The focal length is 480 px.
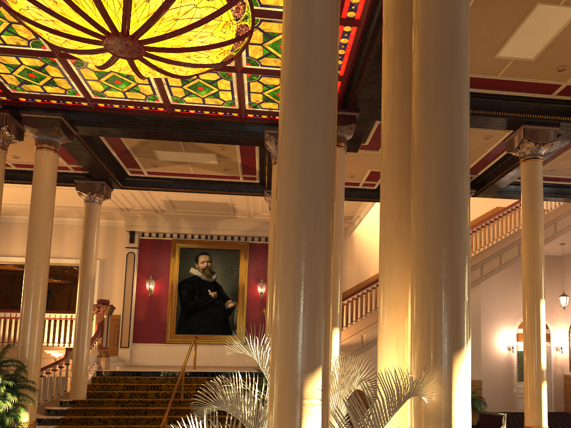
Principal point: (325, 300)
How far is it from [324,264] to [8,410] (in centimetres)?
649

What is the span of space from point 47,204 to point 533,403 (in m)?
8.60

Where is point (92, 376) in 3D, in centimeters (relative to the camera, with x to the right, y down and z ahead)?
(-549, 181, 1155)

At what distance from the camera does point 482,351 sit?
56.8 feet

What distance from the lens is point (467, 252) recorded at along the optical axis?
9.25 ft

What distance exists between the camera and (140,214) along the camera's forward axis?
608 inches

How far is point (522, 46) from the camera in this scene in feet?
21.4

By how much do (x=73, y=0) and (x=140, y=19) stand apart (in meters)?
0.65

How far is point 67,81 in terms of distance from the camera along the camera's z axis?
7497 mm

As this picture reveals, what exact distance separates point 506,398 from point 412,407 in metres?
15.9

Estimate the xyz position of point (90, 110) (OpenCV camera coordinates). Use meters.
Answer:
(-4.05, -3.26, 8.31)

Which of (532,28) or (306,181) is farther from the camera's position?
(532,28)

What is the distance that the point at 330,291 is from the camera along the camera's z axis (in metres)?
2.74

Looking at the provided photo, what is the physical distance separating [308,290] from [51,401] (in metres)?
10.2

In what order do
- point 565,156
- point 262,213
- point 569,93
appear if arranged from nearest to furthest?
point 569,93 < point 565,156 < point 262,213

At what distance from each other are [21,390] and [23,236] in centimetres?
1027

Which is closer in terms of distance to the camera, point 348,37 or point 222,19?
point 222,19

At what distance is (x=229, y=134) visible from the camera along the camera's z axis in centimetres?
870

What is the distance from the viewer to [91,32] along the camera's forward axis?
215 inches

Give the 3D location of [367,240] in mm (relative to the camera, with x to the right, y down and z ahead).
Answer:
(1534, -2126, 17207)

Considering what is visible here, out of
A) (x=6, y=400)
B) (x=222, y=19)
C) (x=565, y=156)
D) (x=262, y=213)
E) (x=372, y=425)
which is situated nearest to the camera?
(x=372, y=425)

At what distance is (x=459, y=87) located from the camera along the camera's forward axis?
9.46ft

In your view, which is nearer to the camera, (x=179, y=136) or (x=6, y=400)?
(x=6, y=400)
